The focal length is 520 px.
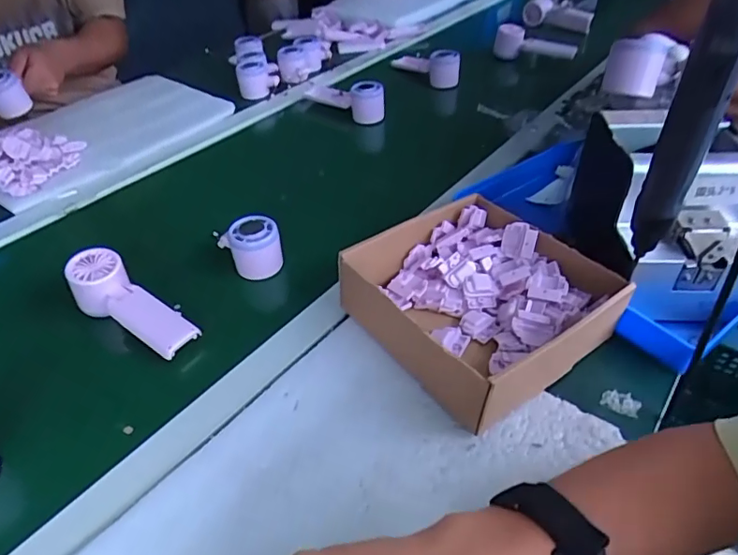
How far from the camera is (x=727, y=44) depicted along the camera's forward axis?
0.997 ft

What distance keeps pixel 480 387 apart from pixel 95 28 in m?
1.215

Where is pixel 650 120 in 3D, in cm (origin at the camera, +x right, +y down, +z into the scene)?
(29.0, -16.2, 53.7)

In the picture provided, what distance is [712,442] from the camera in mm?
320

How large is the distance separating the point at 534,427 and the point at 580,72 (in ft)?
3.366

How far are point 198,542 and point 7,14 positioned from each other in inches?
46.36

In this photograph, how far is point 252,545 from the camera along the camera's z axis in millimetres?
376

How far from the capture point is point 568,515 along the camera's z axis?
27.1cm

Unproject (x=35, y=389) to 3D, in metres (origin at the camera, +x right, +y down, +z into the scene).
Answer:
(-0.482, 0.162, 0.752)

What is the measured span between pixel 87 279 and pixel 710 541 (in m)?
0.572

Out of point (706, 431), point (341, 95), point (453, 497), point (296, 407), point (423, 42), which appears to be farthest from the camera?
point (423, 42)

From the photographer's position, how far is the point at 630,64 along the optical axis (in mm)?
561

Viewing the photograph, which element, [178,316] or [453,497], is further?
[178,316]

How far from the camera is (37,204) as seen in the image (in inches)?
29.02

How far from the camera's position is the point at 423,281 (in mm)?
558

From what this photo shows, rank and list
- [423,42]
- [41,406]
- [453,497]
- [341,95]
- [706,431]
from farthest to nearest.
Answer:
[423,42] > [341,95] > [41,406] > [453,497] > [706,431]

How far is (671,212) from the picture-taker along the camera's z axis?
16.04 inches

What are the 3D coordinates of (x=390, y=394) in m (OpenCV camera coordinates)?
(0.019, 0.107, 0.476)

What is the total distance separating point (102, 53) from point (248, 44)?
32.3 centimetres

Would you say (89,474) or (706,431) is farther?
(89,474)

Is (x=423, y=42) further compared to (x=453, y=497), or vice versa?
(x=423, y=42)

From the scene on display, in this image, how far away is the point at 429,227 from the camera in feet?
1.924

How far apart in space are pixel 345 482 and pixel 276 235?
29.6 cm
